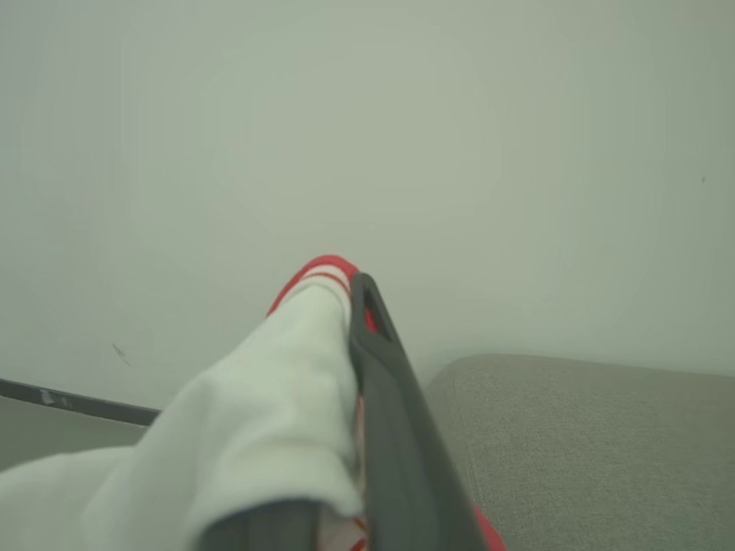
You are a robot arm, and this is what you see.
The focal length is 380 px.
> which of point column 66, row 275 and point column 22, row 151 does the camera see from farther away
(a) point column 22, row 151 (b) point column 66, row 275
b
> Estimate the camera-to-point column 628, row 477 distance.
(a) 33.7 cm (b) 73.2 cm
a
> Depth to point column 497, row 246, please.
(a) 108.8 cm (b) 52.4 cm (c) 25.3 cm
b
